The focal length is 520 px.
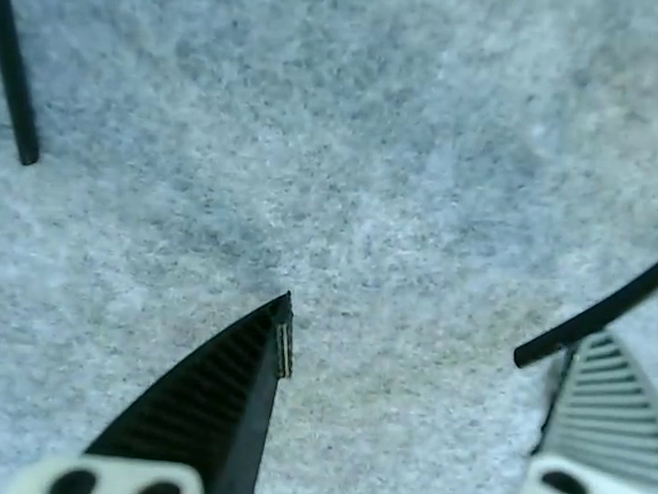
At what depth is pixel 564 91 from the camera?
0.319 ft

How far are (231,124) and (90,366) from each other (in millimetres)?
85

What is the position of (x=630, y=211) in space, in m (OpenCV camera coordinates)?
(0.064, -0.008, 0.112)

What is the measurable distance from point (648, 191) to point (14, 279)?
14.5 cm

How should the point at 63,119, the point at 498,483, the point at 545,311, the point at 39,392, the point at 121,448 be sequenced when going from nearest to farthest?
1. the point at 121,448
2. the point at 63,119
3. the point at 545,311
4. the point at 39,392
5. the point at 498,483

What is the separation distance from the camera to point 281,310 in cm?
11.6

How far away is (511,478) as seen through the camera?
0.171 metres

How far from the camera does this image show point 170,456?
79 mm

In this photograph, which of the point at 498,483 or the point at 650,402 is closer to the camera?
the point at 650,402

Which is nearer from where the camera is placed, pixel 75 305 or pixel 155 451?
pixel 155 451

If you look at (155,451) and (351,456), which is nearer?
(155,451)

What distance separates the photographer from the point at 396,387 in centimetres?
14.6

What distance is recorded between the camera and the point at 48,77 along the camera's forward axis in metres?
0.097

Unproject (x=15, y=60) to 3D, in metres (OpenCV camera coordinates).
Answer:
(-0.058, -0.034, 0.095)

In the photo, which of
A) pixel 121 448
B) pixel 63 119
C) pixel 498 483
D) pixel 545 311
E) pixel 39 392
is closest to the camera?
pixel 121 448

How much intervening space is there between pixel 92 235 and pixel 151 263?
0.014 meters

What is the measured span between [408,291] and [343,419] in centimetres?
5.2

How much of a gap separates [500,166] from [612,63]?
26 mm

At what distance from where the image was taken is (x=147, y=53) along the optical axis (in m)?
0.094

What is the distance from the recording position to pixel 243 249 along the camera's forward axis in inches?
4.71

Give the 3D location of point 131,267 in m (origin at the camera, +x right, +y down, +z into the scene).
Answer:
(-0.047, 0.005, 0.124)

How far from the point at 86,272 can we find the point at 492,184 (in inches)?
3.77

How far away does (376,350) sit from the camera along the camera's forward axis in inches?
5.43
